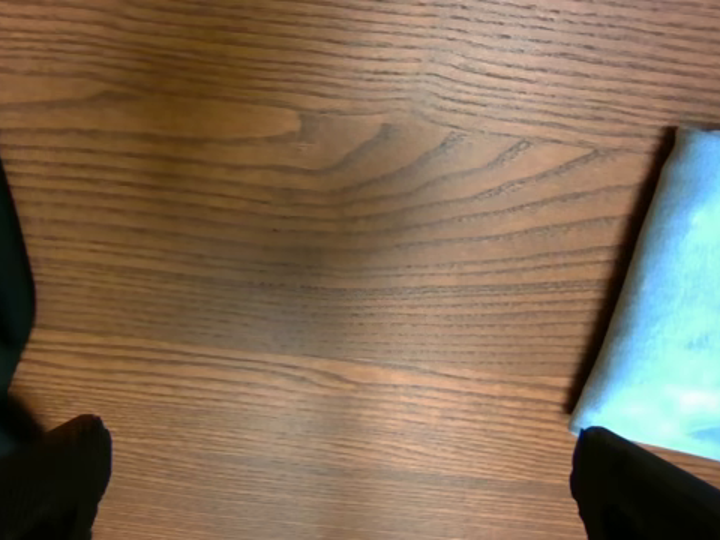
1. How much does the wrist need to advance for the fingertips to be even with the blue fabric located at (705,389), in cm? Reply in plain English.
For the fingertips to be even with the blue fabric located at (705,389), the arm must advance 12.8 centimetres.
2. left or right for the blue fabric located at (705,389)
Reply in plain English.
Compared with the jaws, the blue fabric located at (705,389) is off to the right.
